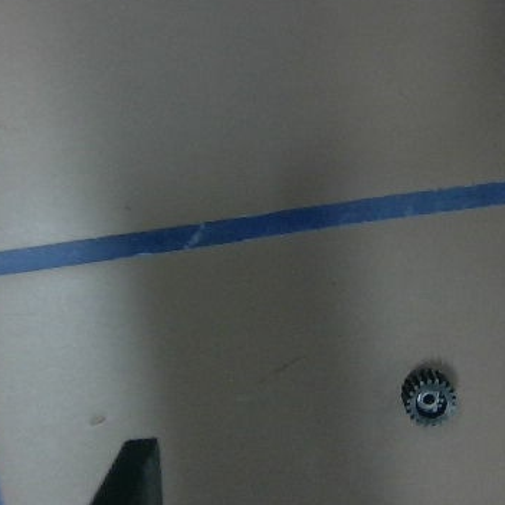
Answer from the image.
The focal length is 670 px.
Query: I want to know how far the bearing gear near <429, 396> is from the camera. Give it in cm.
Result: The bearing gear near <429, 396> sits about 28.7 centimetres away.
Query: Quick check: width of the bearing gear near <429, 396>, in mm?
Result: I'd put it at 23 millimetres.
